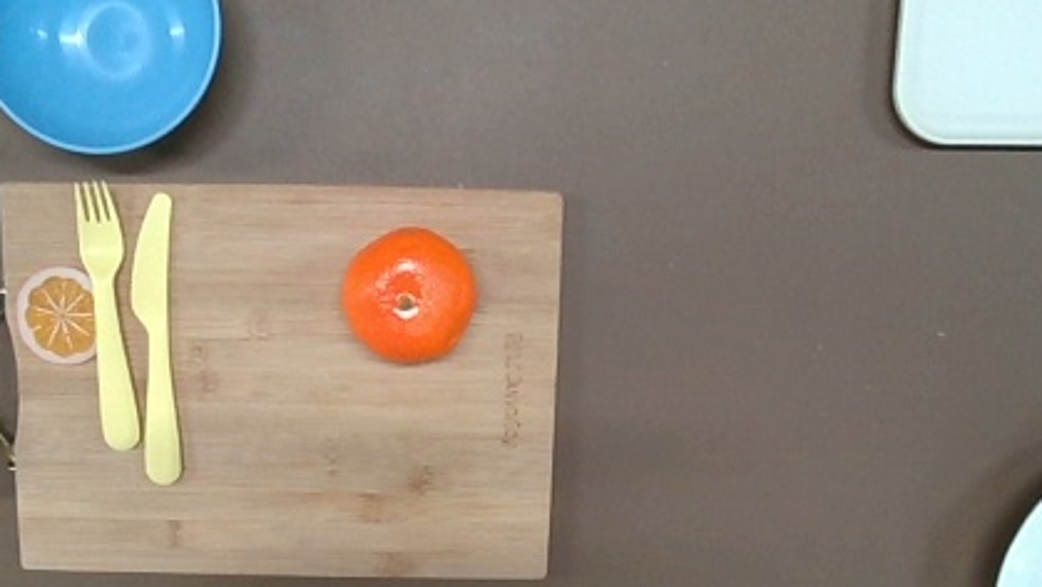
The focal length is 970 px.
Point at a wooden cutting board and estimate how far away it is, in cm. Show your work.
Position in the image: (339, 461)
Endpoints: (17, 374), (552, 386)
Size in the image = sqrt((552 - 17)^2 + (386 - 374)^2) = 535 px
Actual size: about 32.1 cm
Distance from the camera = focal length * actual size / size in the image = 970 * 32.1 / 535 = 58.2 cm
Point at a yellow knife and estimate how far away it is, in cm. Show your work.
Position in the image: (150, 262)
Endpoints: (150, 203), (159, 483)
Size in the image = sqrt((159 - 150)^2 + (483 - 203)^2) = 280 px
Actual size: about 16.8 cm
Distance from the camera = focal length * actual size / size in the image = 970 * 16.8 / 280 = 58.2 cm
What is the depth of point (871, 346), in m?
0.593
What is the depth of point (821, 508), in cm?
61.0
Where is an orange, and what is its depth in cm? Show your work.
Position in the image: (411, 292)
Endpoints: (363, 248), (458, 343)
Size in the image = sqrt((458 - 363)^2 + (343 - 248)^2) = 134 px
Actual size: about 7.3 cm
Distance from the camera = focal length * actual size / size in the image = 970 * 7.3 / 134 = 52.8 cm
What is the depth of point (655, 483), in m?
0.605
